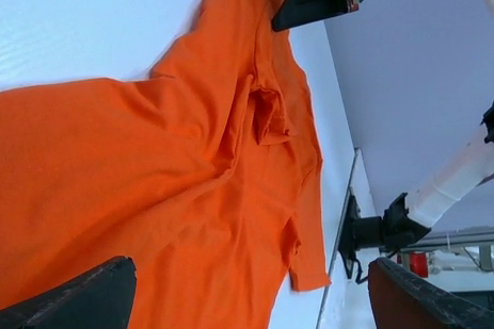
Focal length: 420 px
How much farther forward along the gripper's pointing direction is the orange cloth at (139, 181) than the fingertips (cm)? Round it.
10 centimeters
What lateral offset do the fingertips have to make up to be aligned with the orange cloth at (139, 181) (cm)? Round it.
left 7 centimeters
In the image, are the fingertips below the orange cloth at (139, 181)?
yes
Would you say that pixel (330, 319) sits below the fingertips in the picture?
yes
